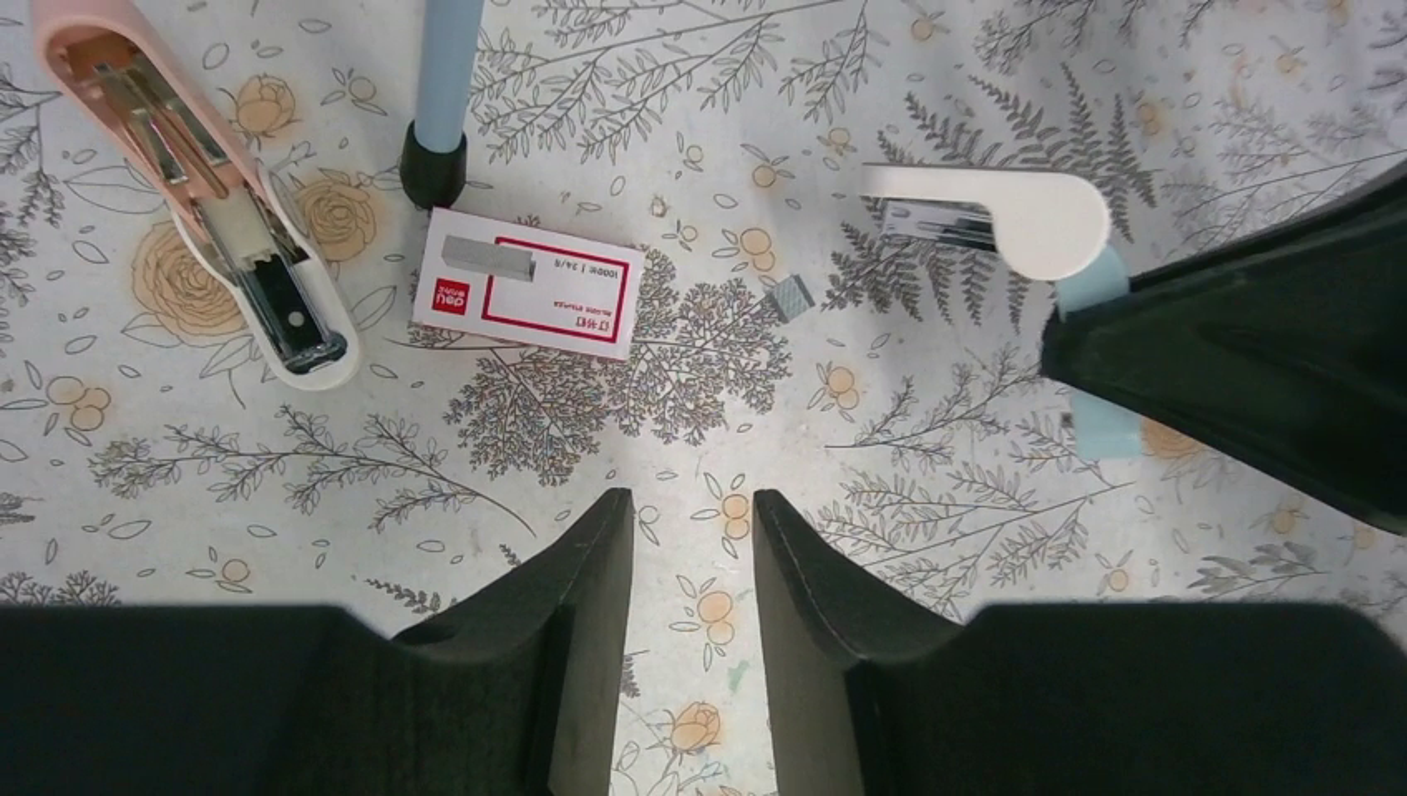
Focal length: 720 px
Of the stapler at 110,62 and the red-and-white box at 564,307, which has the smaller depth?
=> stapler
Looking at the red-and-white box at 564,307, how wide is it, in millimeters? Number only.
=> 36
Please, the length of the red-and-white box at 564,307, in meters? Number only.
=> 0.067
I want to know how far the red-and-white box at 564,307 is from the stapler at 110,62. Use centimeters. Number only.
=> 12.3
